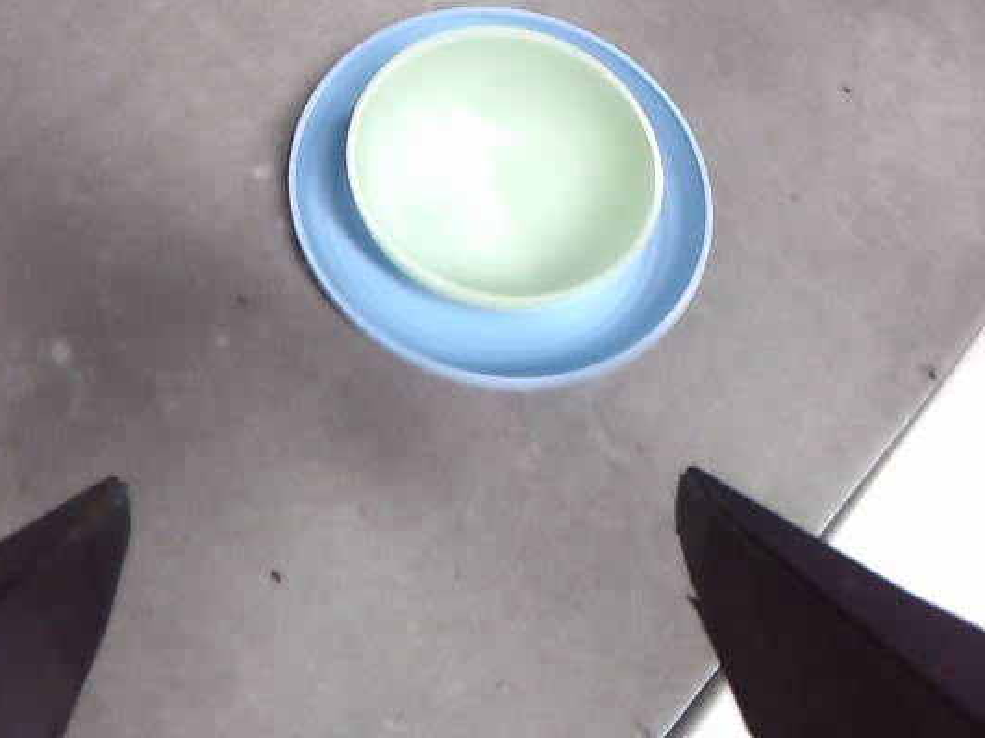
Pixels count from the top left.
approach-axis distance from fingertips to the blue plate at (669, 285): 0.262m
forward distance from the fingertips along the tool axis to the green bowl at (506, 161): 0.314m
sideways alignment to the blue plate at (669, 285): 0.121m right
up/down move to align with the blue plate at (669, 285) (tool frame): 0.061m down
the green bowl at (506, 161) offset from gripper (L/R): 0.049m right
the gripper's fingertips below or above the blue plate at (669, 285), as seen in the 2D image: below
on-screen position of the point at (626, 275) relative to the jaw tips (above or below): above
